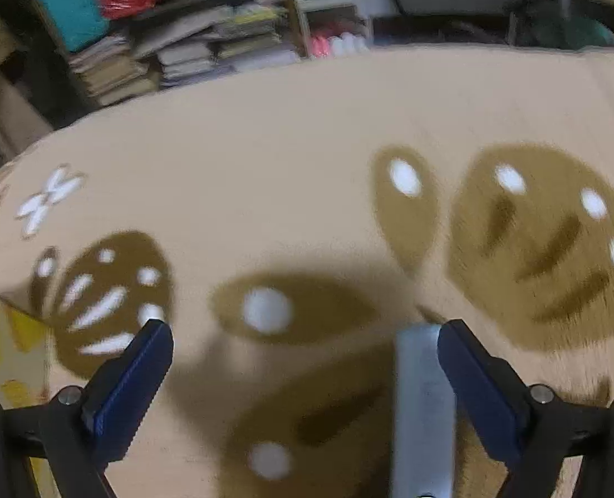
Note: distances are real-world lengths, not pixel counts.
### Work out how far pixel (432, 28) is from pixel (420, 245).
They're about 49.2 inches apart.

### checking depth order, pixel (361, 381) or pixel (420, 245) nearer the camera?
The nearer one is pixel (361, 381).

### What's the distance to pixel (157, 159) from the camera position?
Somewhere near 10.9 inches.

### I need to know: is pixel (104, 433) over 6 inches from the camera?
no

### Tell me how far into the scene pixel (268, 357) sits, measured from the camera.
7.2 inches, roughly.

